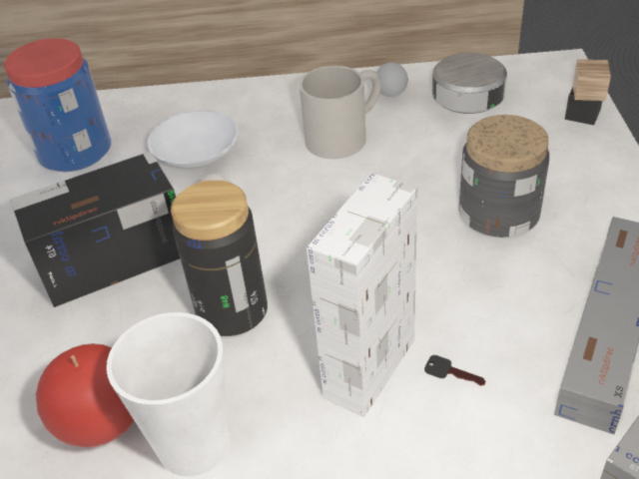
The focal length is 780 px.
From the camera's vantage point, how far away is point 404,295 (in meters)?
0.597

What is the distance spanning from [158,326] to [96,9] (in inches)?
33.62

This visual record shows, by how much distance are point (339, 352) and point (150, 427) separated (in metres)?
0.142

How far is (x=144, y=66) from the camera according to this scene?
132.4 centimetres

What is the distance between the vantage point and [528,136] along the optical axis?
700 mm

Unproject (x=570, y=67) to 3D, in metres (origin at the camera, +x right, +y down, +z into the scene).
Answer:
(0.307, -0.211, 0.952)

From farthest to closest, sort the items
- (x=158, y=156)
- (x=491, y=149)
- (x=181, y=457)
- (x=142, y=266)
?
(x=158, y=156), (x=142, y=266), (x=491, y=149), (x=181, y=457)

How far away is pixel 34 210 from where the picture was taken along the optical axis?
690mm

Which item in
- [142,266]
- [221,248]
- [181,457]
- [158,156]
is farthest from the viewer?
[158,156]

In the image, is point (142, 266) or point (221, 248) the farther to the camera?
point (142, 266)

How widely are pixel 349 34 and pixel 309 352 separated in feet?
2.563

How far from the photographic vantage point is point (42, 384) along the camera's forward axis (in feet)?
1.881

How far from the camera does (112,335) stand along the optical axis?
27.03 inches

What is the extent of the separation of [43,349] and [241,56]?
0.765 m

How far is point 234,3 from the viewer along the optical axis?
1254mm

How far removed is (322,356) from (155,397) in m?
0.130

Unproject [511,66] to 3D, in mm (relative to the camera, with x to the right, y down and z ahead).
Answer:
(238, -214, 964)

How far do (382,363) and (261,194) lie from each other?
0.280 m

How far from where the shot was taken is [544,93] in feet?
3.003

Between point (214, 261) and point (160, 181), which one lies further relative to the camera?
point (160, 181)

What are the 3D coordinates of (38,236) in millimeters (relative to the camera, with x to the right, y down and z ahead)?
(-239, -3, 664)

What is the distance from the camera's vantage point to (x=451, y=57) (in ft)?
3.025

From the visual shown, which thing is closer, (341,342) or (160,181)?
(341,342)
